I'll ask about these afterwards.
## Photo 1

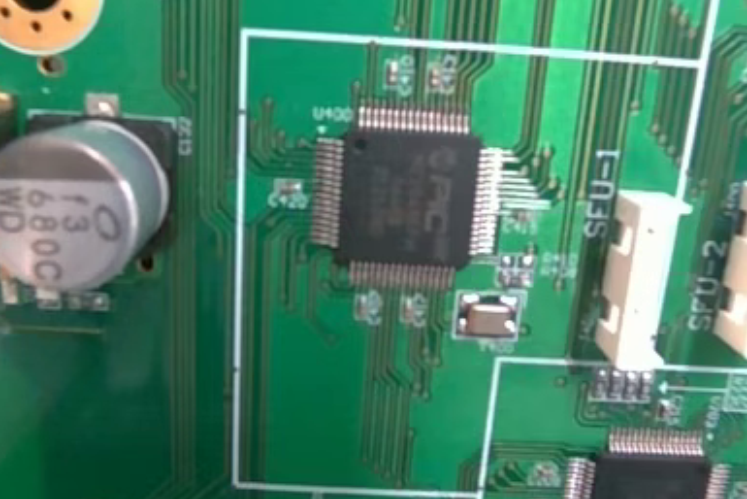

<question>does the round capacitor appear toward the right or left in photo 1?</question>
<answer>left</answer>
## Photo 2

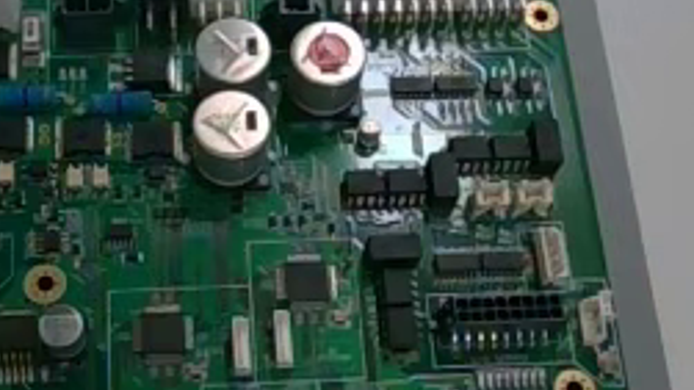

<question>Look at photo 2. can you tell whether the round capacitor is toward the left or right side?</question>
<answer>left</answer>
